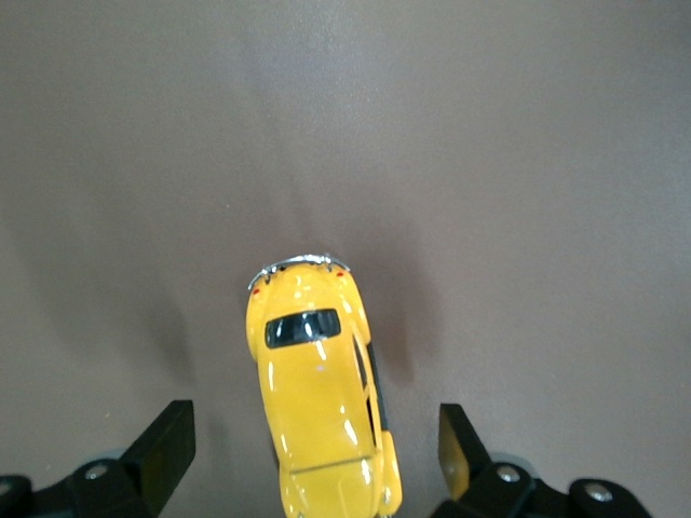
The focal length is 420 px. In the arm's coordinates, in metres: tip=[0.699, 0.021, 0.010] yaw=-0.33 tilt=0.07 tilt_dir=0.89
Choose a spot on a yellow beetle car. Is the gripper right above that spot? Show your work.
Yellow beetle car: at (321, 392)
Going straight down, the gripper lands at: (320, 412)
Error right in the image ≈ 0.001 m
Error up in the image ≈ 0.016 m
Image right, in the arm's axes = (cos(yaw), sin(yaw)) = (cos(-0.33), sin(-0.33)) = (0.946, -0.324)
Image up, in the arm's axes = (-sin(yaw), cos(yaw)) = (0.324, 0.946)
Move = error right * image right + error up * image up = 0.001 * (0.946, -0.324) + 0.016 * (0.324, 0.946) = (0.006, 0.015) m
Goal = tip + move = (0.699, 0.021) + (0.006, 0.015) = (0.705, 0.036) m
Distance to move = sqrt(0.006^2 + 0.015^2) = 0.016 m
Lined up (within 0.02 m)? 0.016 < 0.02, so yes
